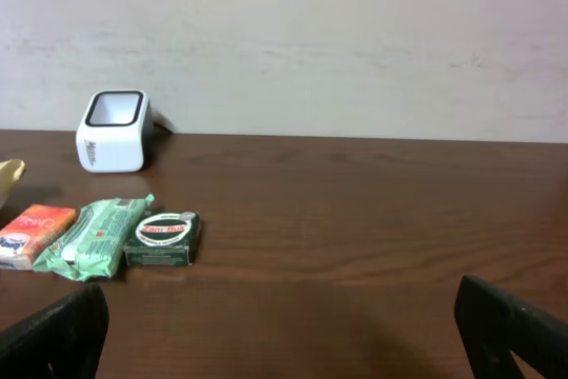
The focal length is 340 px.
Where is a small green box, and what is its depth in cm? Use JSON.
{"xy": [160, 243], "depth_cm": 32.4}
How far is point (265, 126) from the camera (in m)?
0.607
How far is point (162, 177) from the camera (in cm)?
48.0
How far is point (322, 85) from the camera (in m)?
0.569
